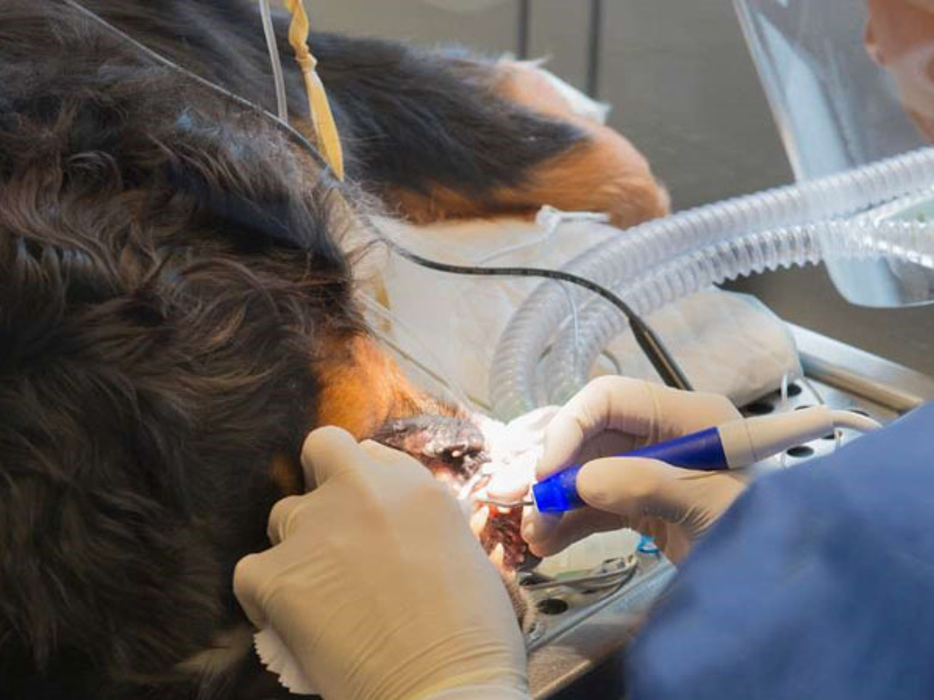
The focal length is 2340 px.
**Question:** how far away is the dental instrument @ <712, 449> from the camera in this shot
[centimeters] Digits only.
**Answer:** 105.8

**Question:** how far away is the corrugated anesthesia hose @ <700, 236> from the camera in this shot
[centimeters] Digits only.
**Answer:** 141.7

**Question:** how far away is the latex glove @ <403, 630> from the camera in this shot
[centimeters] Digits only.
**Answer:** 99.0

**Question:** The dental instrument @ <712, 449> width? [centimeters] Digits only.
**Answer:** 1.9

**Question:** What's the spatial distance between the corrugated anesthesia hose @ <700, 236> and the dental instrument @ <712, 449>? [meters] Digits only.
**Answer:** 0.384

